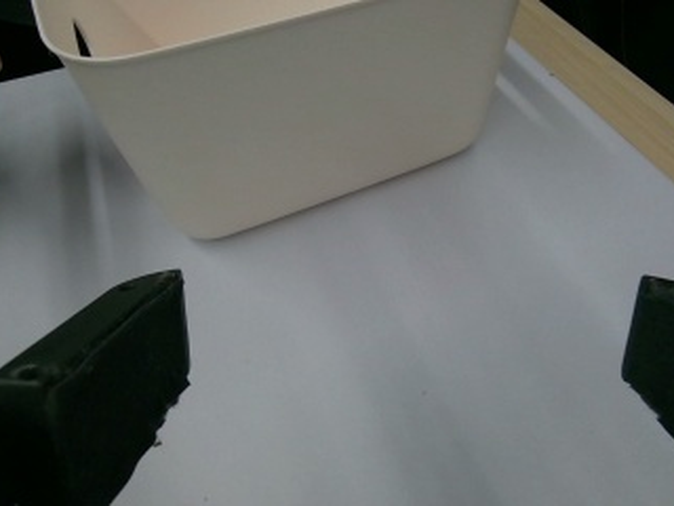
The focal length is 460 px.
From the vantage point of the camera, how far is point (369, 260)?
0.311m

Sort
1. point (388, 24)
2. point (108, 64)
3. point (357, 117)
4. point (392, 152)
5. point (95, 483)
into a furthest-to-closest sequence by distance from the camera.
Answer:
1. point (392, 152)
2. point (357, 117)
3. point (388, 24)
4. point (108, 64)
5. point (95, 483)

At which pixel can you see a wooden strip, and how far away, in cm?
(672, 135), 39.9 cm

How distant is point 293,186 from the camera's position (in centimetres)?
29.9

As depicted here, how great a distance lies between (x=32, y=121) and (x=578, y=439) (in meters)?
0.478

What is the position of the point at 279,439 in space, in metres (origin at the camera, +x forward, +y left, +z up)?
(0.249, 0.031, -0.101)

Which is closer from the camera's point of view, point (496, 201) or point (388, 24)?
point (388, 24)

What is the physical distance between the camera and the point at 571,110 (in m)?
0.385

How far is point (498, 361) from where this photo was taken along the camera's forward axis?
26.6 centimetres

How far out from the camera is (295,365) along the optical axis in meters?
0.272

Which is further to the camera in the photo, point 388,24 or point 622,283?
point 622,283

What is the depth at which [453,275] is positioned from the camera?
30.0cm

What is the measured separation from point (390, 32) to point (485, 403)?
0.206m

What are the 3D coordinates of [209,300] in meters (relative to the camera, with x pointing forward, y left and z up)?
(0.300, 0.082, -0.031)

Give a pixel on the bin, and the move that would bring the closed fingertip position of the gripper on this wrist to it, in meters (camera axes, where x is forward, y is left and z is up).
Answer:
(281,117), offset (0.138, 0.044, 0.080)

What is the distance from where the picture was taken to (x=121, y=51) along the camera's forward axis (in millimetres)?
342

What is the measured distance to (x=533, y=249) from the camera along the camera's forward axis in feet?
1.011

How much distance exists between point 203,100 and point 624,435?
0.280m

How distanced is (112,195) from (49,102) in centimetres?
14.2
